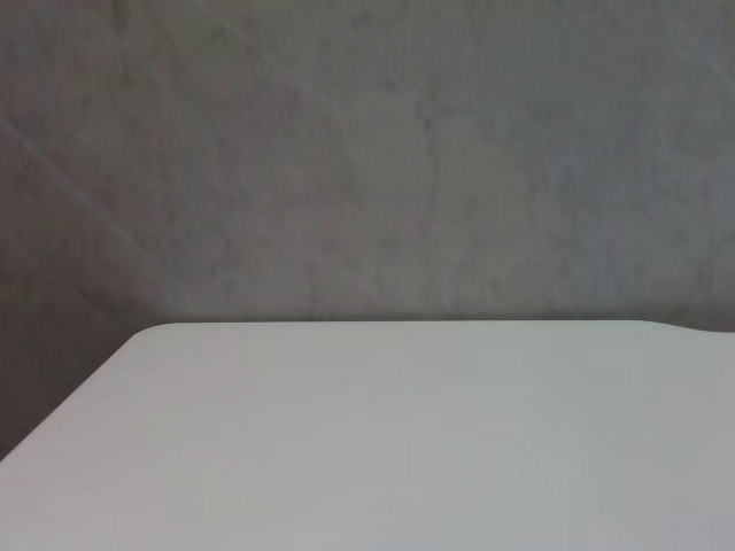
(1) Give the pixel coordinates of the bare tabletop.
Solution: (379, 449)
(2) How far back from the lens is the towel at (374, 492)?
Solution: I can't find the towel in this picture.
